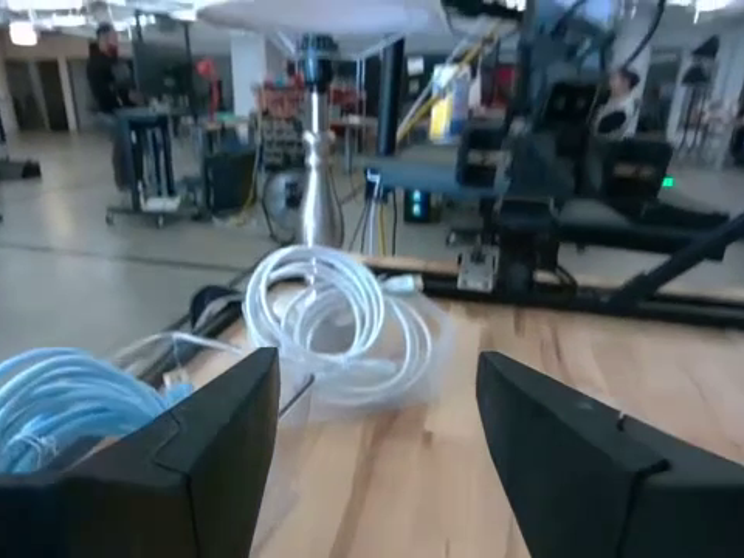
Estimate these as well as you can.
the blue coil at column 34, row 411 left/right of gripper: left
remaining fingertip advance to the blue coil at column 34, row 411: 15.4 cm
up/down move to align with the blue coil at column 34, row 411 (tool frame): down: 11.6 cm
